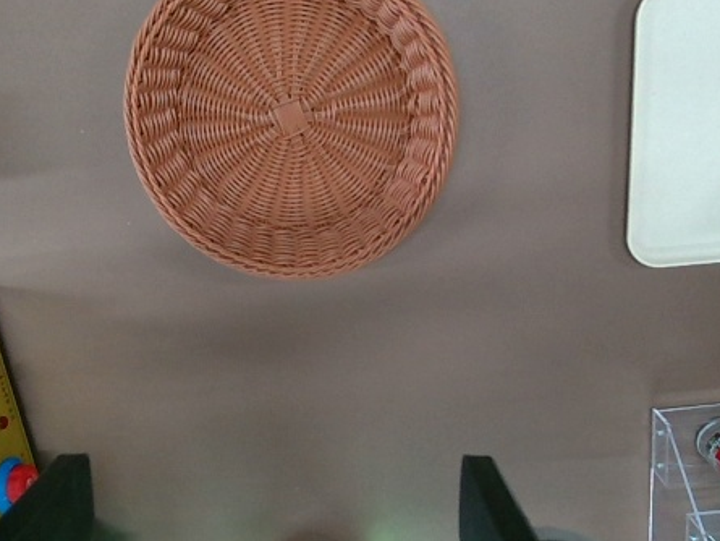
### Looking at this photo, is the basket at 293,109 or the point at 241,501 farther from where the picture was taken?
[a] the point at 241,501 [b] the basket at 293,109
[a] the point at 241,501

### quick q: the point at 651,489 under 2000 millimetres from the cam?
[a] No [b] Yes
[b] Yes

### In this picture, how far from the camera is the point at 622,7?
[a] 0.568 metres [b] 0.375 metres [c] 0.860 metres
[a] 0.568 metres

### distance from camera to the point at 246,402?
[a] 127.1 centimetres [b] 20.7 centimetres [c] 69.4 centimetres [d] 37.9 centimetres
[c] 69.4 centimetres

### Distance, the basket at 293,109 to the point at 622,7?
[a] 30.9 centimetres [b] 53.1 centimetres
[a] 30.9 centimetres

